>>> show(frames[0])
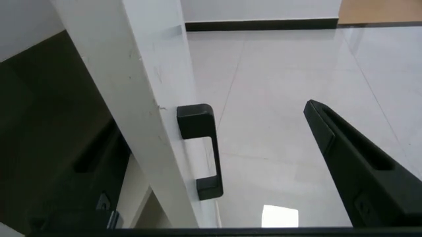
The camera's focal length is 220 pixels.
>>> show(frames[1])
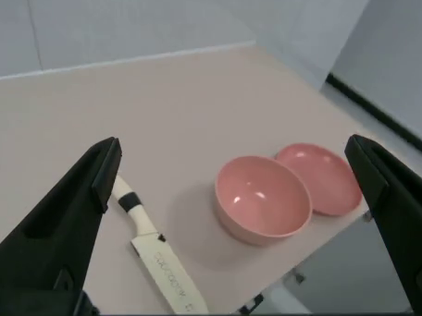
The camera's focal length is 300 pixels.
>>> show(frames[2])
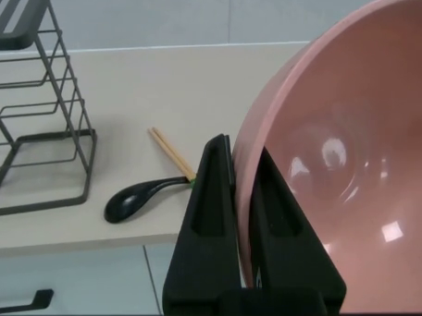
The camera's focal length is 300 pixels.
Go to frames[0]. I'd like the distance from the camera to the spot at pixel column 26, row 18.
approximately 19 cm

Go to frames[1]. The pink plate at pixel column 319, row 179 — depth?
approximately 60 cm

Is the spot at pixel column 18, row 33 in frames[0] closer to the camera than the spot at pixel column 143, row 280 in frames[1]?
yes

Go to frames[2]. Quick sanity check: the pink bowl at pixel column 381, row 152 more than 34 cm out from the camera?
no

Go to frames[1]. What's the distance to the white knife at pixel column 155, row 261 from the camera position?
approximately 41 cm

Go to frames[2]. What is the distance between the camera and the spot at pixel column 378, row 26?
approximately 11 cm

